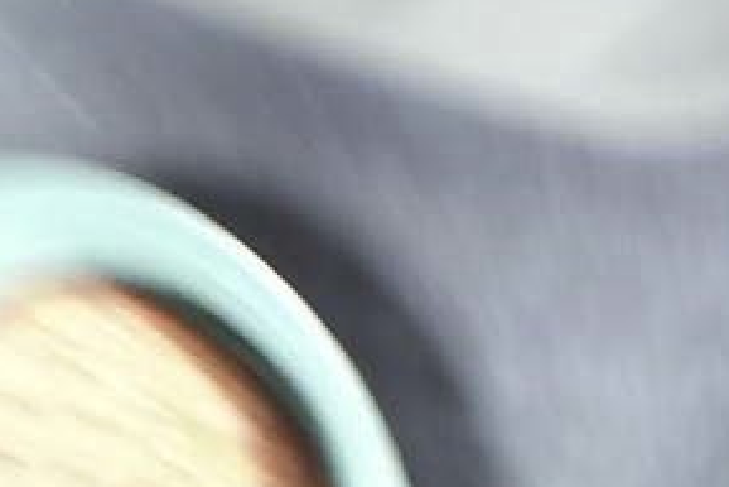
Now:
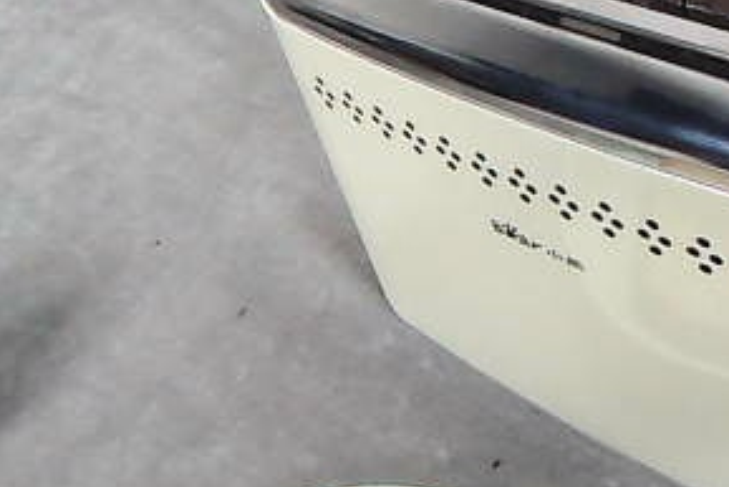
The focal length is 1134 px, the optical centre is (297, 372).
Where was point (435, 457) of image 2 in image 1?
[65, 112]
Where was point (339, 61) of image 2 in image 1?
out of view
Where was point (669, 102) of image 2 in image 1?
out of view
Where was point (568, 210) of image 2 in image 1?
out of view
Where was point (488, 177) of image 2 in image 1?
out of view
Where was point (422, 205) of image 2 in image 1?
out of view
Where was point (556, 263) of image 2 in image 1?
out of view
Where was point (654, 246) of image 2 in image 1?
out of view
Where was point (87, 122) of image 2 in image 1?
out of view
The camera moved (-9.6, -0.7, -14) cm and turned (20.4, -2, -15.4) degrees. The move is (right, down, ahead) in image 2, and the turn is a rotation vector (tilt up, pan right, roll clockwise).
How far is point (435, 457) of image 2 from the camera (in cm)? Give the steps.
In image 1: (65, 112)
Lens distortion: small
With the camera's turn undone = (65, 112) rotated by (-20.4, 2, 15.4) degrees = (133, 471)
Disparity in x = 133 - 435 = -302 px
Pixels from centre = 133 - 297 = -164 px
Depth = (focal length * move right - pixels from centre * move ahead) / disparity = (1134 * (-9.6) - (-164) * (-14)) / (-302) = (-10886.4 - 2296) / (-302) = -13182.4 / (-302) = 43.7 cm
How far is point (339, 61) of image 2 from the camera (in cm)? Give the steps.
In image 1: out of view, so can't triangulate
Estimated depth ~ 32.8 cm
